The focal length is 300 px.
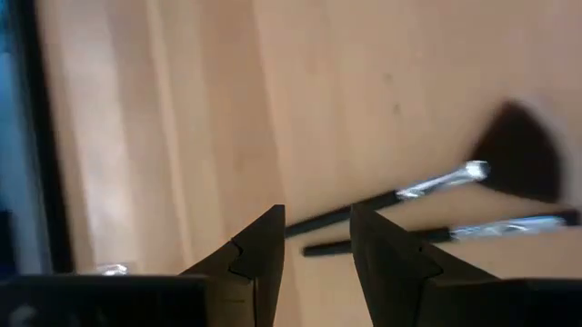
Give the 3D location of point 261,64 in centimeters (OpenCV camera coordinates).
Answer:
(-2.1, -6.6, 19.0)

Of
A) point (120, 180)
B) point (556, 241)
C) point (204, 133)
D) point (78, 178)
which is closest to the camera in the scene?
point (556, 241)

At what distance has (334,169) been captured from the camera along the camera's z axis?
0.173 m

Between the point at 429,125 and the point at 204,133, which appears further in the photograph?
the point at 204,133

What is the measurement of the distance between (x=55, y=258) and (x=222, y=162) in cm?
21.1

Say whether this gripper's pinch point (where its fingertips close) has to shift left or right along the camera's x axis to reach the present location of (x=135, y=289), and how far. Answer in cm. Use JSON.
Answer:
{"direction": "left", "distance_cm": 2.9}

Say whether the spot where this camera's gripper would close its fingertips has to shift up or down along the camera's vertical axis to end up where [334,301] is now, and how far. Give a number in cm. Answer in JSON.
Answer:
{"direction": "down", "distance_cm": 6.2}

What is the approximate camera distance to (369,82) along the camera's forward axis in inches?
6.40

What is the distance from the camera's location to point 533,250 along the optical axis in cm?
13.5

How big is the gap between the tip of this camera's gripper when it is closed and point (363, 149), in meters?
0.069

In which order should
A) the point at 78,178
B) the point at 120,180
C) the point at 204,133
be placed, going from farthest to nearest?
the point at 78,178
the point at 120,180
the point at 204,133

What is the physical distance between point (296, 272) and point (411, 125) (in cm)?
11.2

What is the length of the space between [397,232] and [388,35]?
0.392 feet

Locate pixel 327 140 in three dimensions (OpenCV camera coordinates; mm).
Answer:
(20, -15, 174)

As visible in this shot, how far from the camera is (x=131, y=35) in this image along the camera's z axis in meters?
0.240

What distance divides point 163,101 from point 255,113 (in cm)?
8.6

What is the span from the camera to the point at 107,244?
26.4 cm

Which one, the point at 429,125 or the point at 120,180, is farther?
the point at 120,180

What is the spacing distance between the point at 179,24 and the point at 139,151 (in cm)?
10.5

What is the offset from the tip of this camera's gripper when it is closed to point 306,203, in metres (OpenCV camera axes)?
(-0.002, 0.003, 0.072)

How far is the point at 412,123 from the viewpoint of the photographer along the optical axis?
15.4 cm

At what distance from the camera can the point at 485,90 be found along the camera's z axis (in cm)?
14.0

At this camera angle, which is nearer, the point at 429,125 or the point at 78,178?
the point at 429,125

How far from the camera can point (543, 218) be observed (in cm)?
13.1

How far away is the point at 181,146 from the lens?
22.2 centimetres

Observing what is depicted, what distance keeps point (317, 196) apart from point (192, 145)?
10.4 cm

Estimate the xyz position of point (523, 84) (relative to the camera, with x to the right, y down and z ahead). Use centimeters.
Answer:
(10.5, -3.7, 13.4)
